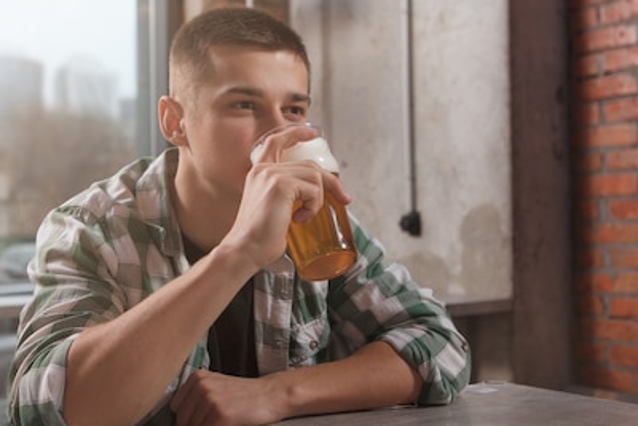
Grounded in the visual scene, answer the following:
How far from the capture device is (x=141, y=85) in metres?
3.68

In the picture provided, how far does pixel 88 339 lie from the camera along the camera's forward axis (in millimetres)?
1176

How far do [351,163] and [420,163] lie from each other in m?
0.37

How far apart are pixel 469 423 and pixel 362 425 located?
15cm

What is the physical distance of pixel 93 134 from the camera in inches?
141

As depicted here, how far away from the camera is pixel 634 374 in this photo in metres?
2.82

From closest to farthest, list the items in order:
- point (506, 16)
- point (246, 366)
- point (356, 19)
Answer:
point (246, 366) → point (506, 16) → point (356, 19)

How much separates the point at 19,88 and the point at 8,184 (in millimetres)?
379

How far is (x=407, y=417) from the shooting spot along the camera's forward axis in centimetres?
128

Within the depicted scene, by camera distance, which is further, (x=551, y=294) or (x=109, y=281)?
(x=551, y=294)

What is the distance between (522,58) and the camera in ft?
9.43

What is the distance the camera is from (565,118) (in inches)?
117

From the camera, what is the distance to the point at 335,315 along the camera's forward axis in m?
1.66

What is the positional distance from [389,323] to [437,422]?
0.37 meters

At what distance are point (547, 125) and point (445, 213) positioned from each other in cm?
45

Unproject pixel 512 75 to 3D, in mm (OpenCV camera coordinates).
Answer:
(618, -439, 2858)

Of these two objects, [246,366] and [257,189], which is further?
[246,366]

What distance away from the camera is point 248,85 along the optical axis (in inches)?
57.3

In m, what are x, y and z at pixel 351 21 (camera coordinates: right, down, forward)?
(0.13, -0.75, 3.48)

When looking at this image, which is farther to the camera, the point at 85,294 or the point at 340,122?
the point at 340,122

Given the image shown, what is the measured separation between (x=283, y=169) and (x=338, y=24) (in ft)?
7.88

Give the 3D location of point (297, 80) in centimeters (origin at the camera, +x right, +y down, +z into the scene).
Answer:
(-4, -22, 149)

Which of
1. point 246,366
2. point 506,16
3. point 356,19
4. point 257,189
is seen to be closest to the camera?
point 257,189
